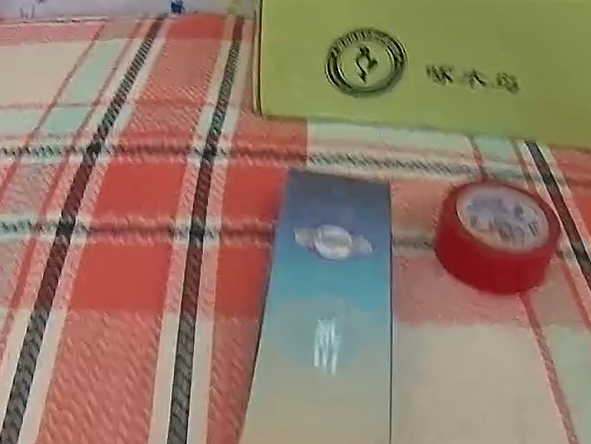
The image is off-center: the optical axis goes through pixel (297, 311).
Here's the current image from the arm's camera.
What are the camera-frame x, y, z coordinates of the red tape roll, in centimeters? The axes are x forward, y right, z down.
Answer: 22.6, 7.8, -2.8
